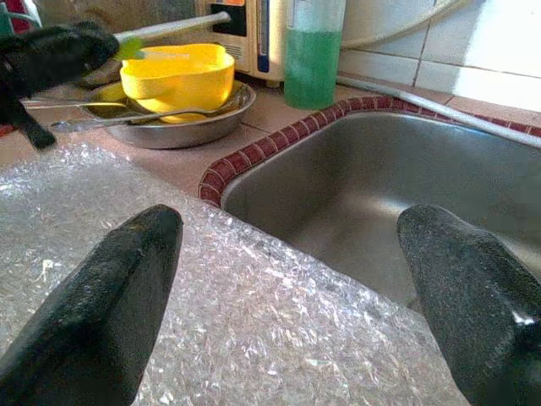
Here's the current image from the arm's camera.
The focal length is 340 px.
1. How far is the spot at pixel (363, 148) from me, looking through this camera? Roughly is fine.
The depth is 0.44 meters.
2. how far past the spot at pixel (234, 113) is the spot at pixel (525, 15), depth-wise
Roughly is fine.
Roughly 0.08 meters farther from the camera.
3. In terms of depth, which comes first from the camera: the spot at pixel (341, 382) or the spot at pixel (411, 53)?
The spot at pixel (341, 382) sits closer.
4. Looking at this photo, what's the depth of the spot at pixel (504, 148)? Roughly is fine.
Maybe 0.37 meters.
